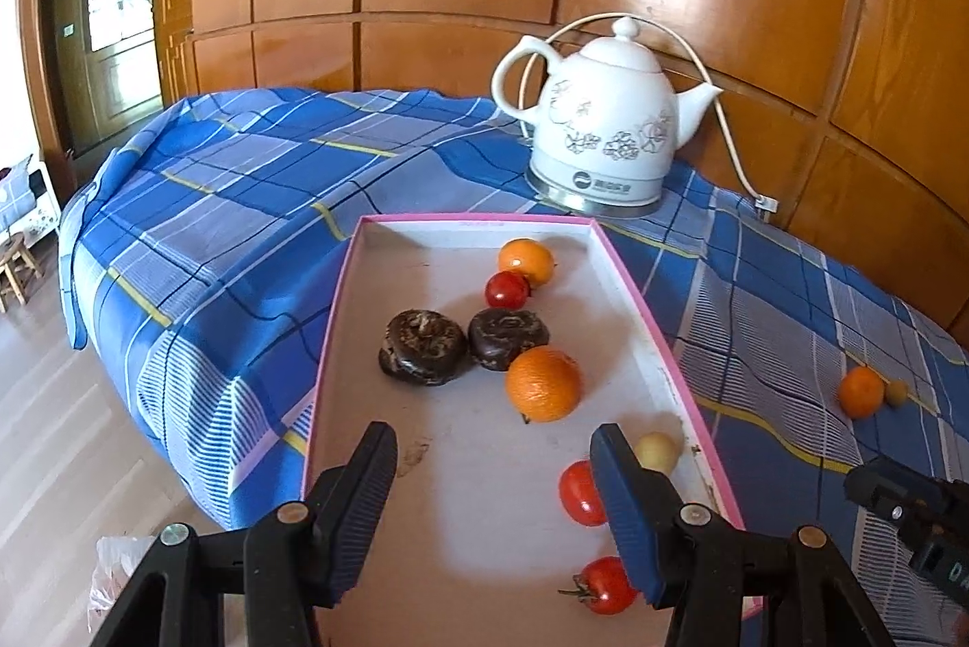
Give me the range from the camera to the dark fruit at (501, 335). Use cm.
23.1 cm

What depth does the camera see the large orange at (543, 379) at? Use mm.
199 mm

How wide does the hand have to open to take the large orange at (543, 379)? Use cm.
3.7 cm

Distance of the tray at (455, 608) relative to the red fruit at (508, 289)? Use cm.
18.7 cm

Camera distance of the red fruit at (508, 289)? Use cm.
26.8 cm

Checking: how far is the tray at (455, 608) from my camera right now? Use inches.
5.7 in

